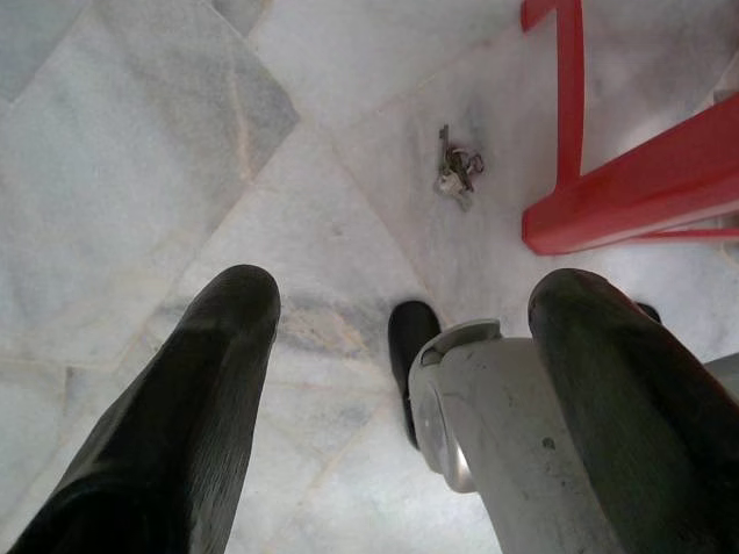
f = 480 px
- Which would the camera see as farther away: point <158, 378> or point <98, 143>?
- point <98, 143>
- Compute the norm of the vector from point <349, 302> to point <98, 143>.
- 412 mm
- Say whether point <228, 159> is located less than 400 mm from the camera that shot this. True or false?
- false
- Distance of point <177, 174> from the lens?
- 647 mm
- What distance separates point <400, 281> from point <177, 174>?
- 339 mm
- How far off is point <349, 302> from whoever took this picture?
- 645 mm
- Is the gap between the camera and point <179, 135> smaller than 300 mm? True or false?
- false
